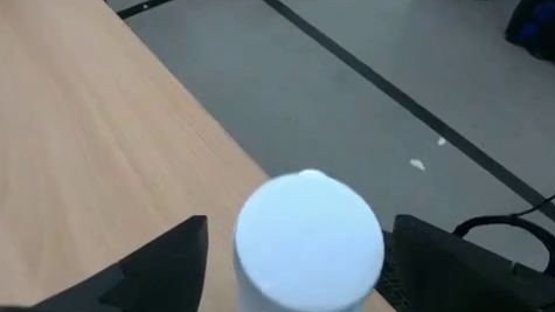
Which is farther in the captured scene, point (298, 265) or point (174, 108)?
point (174, 108)

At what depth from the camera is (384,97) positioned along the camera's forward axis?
1636 mm

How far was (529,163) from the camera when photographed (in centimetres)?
146.7

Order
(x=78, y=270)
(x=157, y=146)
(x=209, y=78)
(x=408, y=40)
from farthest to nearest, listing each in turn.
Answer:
(x=408, y=40) > (x=209, y=78) > (x=157, y=146) > (x=78, y=270)

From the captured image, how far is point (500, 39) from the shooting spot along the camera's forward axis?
6.317 feet

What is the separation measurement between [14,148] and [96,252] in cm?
8.3

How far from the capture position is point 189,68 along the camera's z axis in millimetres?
1651

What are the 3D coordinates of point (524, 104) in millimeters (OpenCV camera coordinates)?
(1054, -219, 1658)

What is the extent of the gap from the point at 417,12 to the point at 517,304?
7.284 feet

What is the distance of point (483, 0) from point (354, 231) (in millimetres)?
2461

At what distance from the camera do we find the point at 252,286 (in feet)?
0.298

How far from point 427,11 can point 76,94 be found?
7.044ft

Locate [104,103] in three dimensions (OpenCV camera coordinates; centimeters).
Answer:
(-10.5, -3.2, 22.5)

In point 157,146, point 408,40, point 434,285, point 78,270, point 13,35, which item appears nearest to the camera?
point 434,285

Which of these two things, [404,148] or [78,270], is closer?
[78,270]

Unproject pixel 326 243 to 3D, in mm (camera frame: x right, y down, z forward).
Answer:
(12, 22, 97)

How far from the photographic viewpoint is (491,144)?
1509mm

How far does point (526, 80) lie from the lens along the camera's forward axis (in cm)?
175.7

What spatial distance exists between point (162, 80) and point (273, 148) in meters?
1.199

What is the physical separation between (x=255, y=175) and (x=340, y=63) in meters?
1.629

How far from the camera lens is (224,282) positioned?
17.0 cm

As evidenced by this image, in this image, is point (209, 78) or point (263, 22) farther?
point (263, 22)

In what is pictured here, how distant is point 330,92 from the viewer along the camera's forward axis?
5.350 ft
